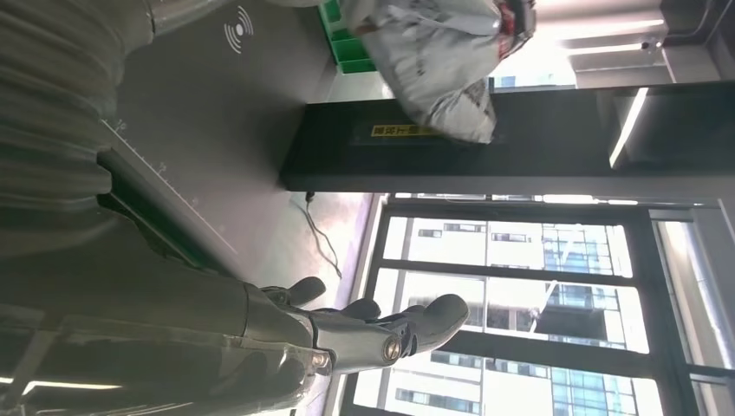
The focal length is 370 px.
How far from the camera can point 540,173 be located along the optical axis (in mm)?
436

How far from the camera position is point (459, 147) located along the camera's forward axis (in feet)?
1.59
